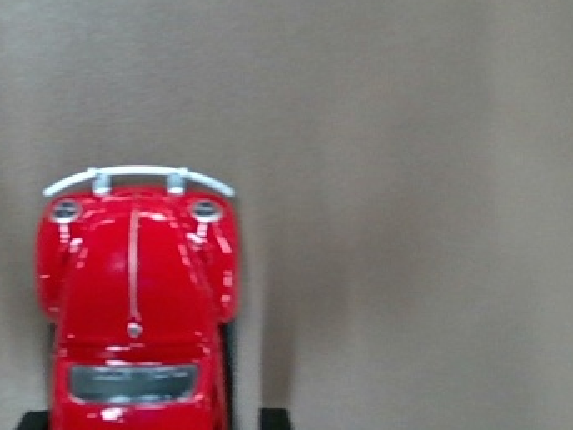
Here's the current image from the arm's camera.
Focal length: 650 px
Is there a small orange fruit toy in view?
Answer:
no
Does this frame include the toy?
Answer:
yes
